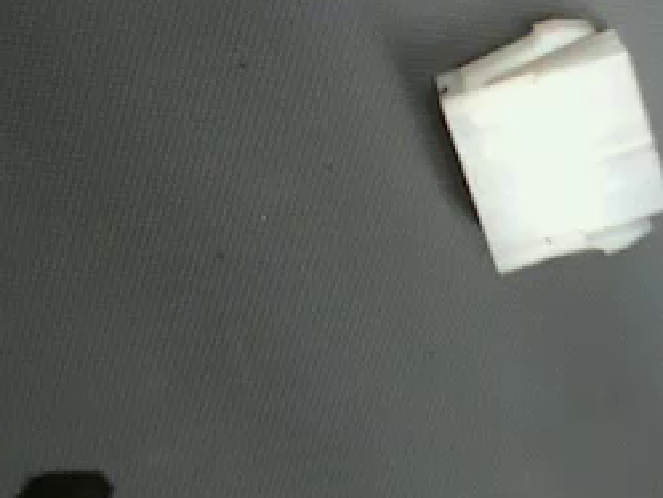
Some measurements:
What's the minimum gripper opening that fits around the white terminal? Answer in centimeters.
2.3 cm

